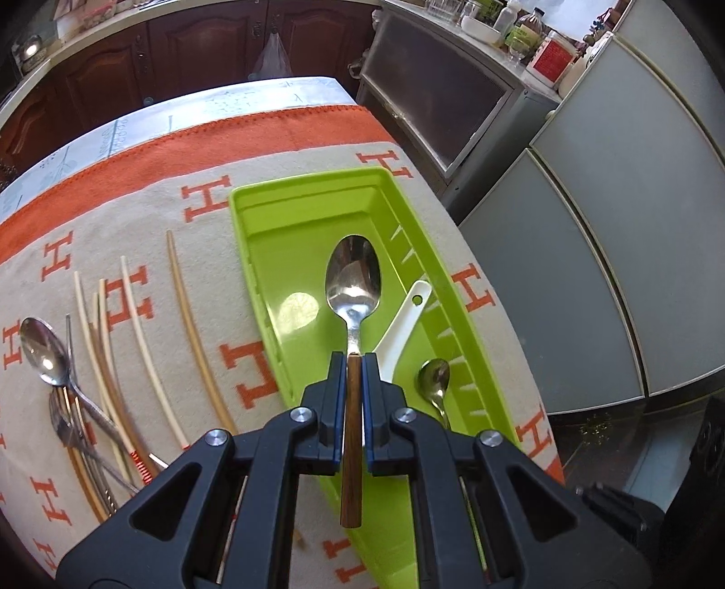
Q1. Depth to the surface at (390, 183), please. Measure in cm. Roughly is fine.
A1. 20

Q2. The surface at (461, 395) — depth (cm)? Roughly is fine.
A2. 17

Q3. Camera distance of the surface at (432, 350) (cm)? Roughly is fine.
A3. 19

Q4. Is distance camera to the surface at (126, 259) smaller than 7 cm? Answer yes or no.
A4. No.

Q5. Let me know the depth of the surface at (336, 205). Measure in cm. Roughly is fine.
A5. 21

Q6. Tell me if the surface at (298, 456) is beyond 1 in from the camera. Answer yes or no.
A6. Yes.

